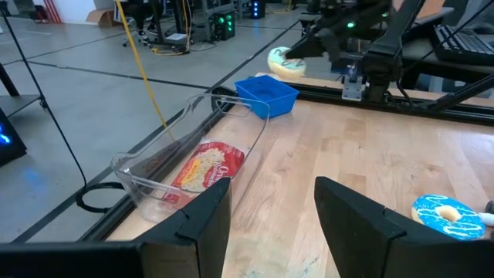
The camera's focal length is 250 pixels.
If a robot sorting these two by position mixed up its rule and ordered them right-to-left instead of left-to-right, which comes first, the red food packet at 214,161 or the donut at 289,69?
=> the donut
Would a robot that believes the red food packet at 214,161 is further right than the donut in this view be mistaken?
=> yes
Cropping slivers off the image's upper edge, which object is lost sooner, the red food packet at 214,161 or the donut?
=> the donut
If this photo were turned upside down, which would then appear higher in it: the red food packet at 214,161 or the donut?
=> the red food packet
